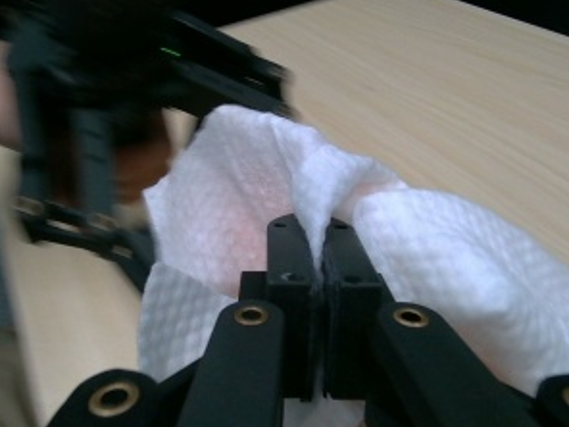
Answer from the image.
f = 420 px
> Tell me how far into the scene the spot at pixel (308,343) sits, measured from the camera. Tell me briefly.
Estimated at 7.8 cm.
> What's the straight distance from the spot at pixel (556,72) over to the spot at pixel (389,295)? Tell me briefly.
Around 45.7 cm.
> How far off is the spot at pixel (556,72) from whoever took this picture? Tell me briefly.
Estimated at 42.7 cm.
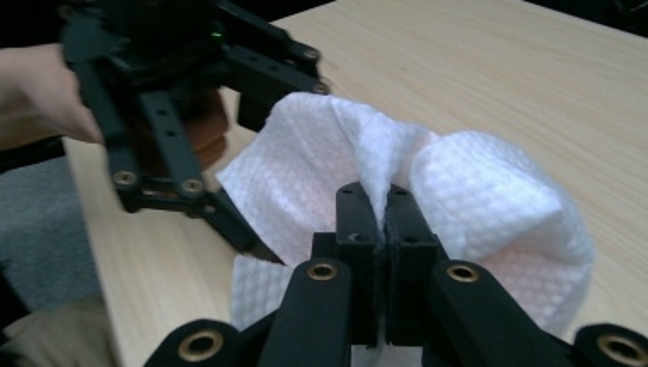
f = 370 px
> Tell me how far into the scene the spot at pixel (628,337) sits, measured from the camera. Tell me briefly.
Estimated at 5.4 cm.
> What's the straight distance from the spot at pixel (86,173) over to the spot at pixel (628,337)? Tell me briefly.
Around 38.4 cm.
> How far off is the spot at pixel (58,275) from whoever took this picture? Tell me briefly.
Estimated at 105.8 cm.
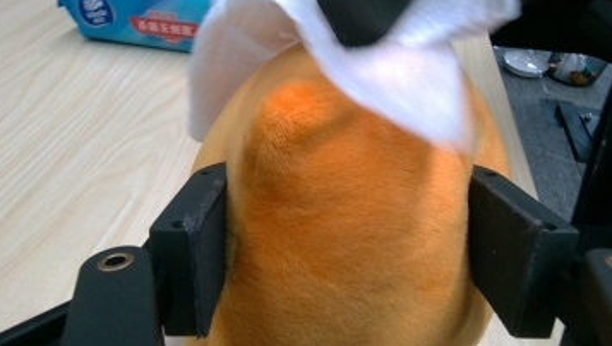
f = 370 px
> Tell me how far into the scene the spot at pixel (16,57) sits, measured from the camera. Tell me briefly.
Estimated at 31.5 cm.
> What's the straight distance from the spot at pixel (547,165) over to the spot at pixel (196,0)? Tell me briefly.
Around 119.0 cm.
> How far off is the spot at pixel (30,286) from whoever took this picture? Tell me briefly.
Estimated at 17.6 cm.
